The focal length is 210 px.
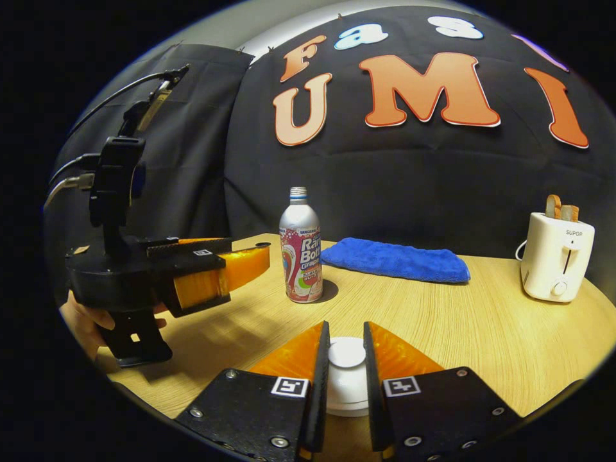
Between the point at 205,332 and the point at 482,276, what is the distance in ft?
1.734

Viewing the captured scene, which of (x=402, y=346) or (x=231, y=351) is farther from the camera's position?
(x=231, y=351)

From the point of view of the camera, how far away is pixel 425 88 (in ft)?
1.093

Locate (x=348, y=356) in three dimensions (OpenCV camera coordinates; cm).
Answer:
(2.0, 8.5, 9.9)

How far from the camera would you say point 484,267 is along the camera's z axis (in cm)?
33.6

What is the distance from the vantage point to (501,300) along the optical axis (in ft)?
0.680

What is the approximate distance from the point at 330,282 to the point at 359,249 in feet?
0.631

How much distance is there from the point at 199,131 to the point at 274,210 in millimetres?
608

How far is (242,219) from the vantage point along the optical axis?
3.143 ft

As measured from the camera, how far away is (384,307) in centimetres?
27.9

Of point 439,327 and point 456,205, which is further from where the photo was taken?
point 456,205

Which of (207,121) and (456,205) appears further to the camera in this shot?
(207,121)

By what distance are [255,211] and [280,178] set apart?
228mm

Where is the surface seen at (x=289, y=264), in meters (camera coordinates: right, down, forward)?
(-0.029, 0.057, 0.305)

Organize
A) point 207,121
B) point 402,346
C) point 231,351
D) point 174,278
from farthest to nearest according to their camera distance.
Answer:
point 207,121
point 231,351
point 174,278
point 402,346

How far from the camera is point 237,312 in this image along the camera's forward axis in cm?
29.5

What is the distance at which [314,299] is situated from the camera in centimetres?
32.0

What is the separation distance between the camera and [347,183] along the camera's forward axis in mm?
584

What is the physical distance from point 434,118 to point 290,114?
0.506 meters

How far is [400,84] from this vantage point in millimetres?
375

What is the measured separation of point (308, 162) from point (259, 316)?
1.813 ft

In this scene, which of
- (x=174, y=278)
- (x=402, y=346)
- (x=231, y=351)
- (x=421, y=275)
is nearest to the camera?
(x=402, y=346)

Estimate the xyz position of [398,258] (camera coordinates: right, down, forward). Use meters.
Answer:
(0.206, 0.074, 0.434)
